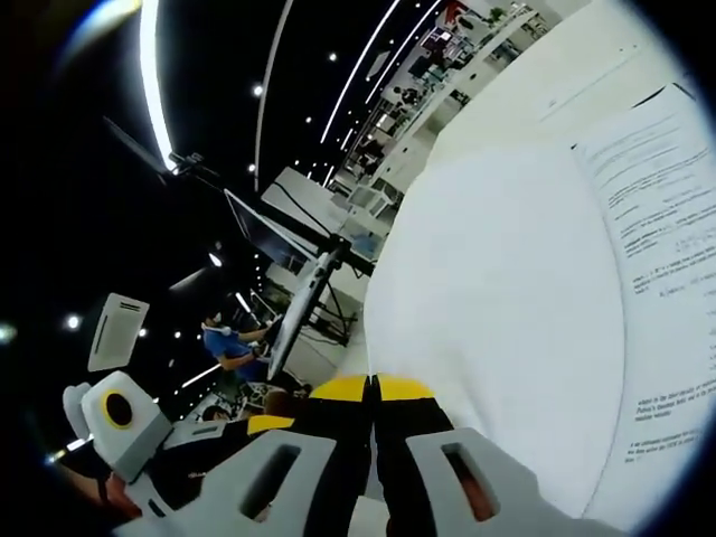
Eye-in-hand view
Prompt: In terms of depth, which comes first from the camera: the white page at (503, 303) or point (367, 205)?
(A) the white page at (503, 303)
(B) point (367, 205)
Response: A

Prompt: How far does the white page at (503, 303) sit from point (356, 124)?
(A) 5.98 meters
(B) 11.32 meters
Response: A

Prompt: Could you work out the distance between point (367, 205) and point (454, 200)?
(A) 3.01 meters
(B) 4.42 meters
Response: A

